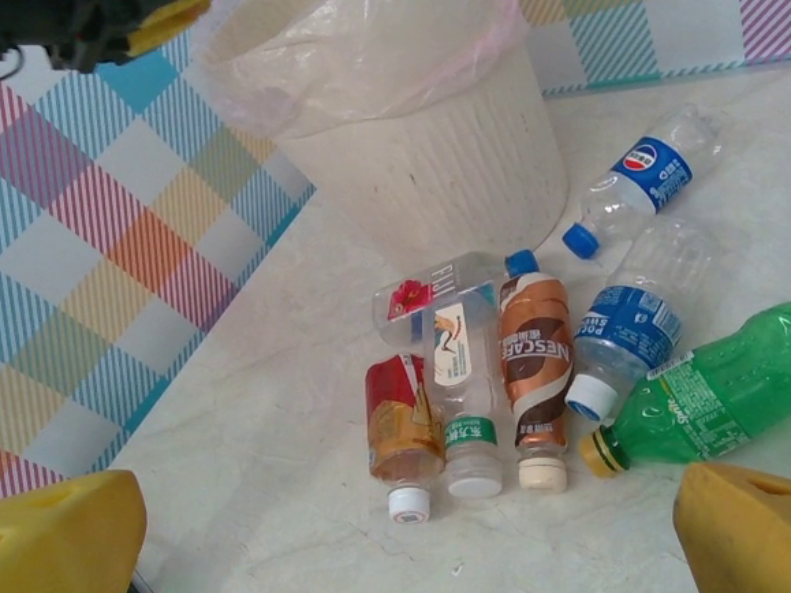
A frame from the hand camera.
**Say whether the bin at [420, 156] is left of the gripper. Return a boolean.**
false

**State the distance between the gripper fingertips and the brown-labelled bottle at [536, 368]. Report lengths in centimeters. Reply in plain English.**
Straight-line range from the fingertips to the brown-labelled bottle at [536, 368]: 31 cm.

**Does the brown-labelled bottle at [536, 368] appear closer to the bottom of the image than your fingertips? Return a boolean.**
False.

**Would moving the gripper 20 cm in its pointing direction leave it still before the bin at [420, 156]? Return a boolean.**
true

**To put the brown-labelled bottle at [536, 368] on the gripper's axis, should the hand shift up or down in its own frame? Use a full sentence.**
To aim directly at the brown-labelled bottle at [536, 368], the end effector must shift, in its own frame, down.

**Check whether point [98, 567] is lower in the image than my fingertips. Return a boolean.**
True.

